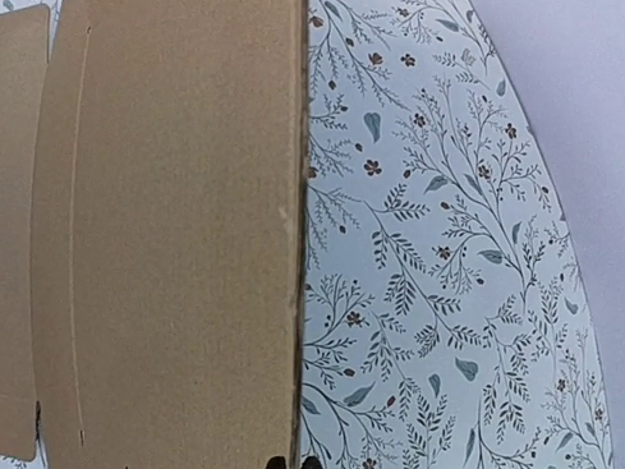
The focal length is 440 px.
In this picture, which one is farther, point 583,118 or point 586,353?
point 586,353

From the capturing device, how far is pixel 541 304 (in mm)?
436

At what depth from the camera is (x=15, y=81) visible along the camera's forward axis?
303 millimetres

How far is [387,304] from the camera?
389 millimetres

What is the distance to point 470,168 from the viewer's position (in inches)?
17.37

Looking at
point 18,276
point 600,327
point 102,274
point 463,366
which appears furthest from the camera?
point 600,327

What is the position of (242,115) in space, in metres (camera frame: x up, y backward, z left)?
(0.039, -0.139, 0.023)

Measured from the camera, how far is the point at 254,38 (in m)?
0.134

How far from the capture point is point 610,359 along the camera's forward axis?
1.423 ft

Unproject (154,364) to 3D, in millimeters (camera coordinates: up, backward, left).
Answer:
(-57, -177, 69)

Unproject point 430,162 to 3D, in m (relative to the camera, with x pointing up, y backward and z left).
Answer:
(0.073, -0.429, -0.119)

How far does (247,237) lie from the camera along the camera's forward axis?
13.6cm

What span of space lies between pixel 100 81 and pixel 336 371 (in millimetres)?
291

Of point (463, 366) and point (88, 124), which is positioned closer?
point (88, 124)

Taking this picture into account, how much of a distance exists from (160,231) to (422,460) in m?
0.339

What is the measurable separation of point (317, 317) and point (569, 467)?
37.4cm

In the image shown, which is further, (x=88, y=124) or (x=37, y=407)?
(x=37, y=407)

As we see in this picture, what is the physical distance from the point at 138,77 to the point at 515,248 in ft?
1.320

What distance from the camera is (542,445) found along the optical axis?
40.8 cm

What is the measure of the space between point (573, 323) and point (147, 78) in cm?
49.6

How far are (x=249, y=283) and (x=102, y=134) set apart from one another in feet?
0.463

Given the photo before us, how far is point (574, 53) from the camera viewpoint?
0.384 metres

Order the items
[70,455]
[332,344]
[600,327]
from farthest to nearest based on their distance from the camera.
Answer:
[600,327]
[332,344]
[70,455]
